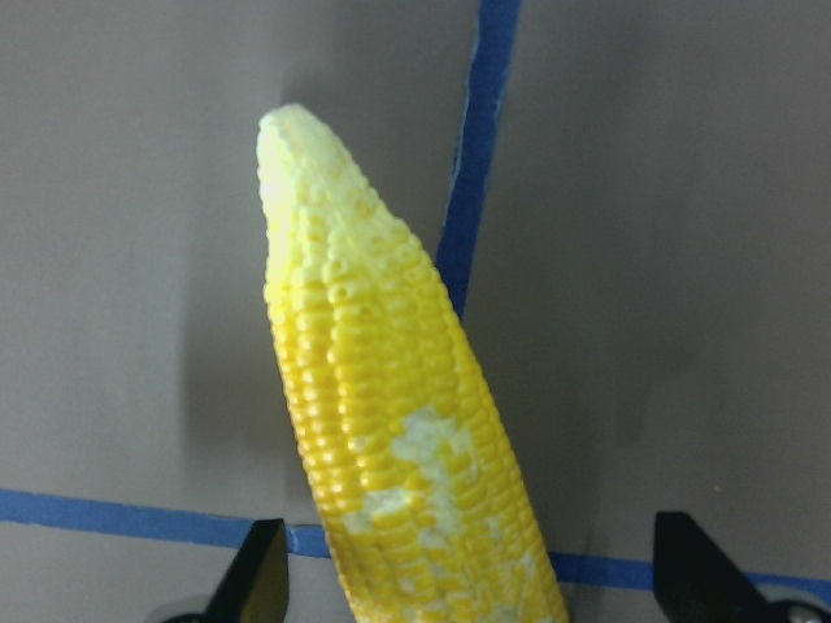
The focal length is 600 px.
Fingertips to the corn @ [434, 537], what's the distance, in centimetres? It measures 3.3 centimetres.
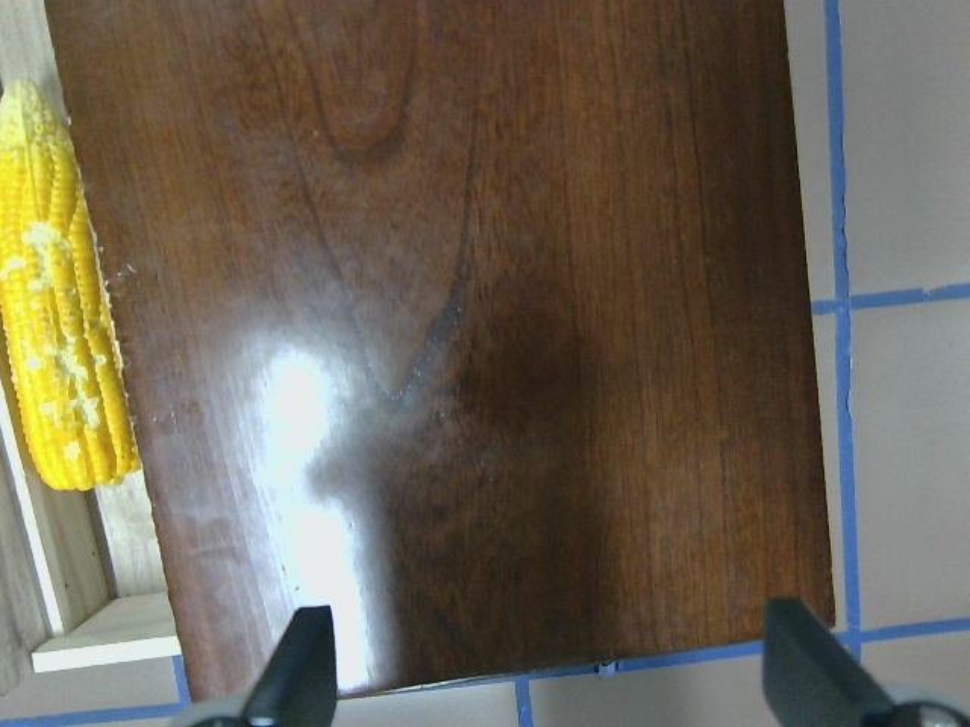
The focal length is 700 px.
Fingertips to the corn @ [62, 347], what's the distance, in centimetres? It measures 25.1 centimetres.
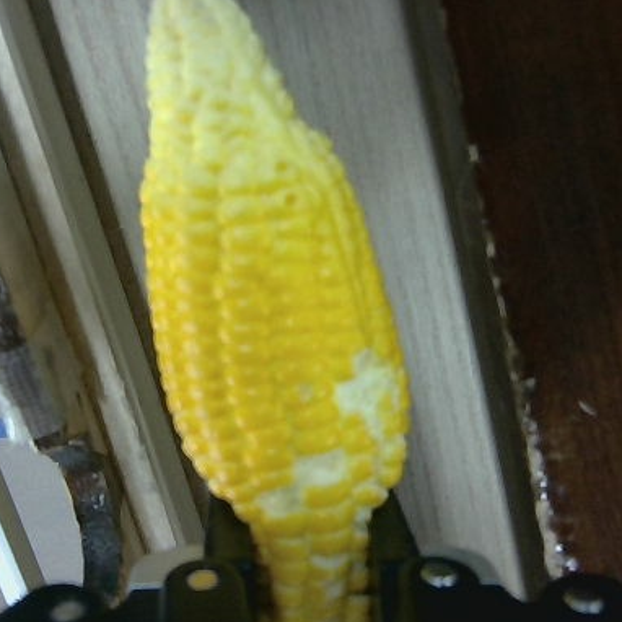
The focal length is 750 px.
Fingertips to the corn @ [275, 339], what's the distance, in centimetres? It measures 5.7 centimetres.
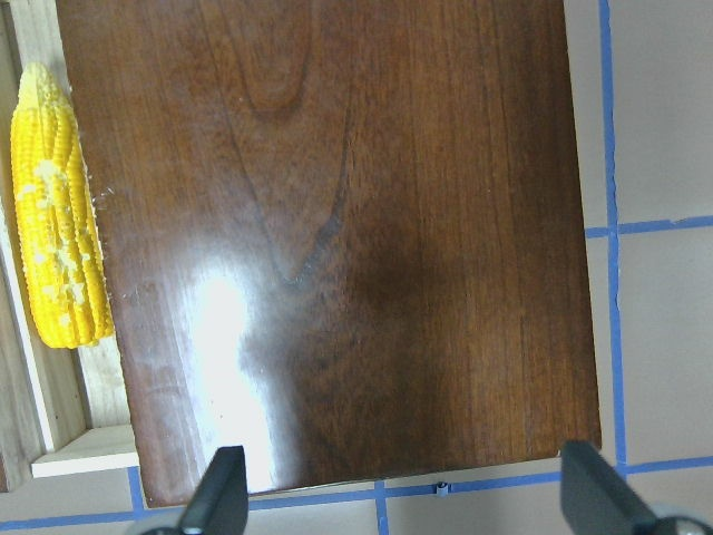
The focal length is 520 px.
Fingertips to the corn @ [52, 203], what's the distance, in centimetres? It measures 27.3 centimetres.
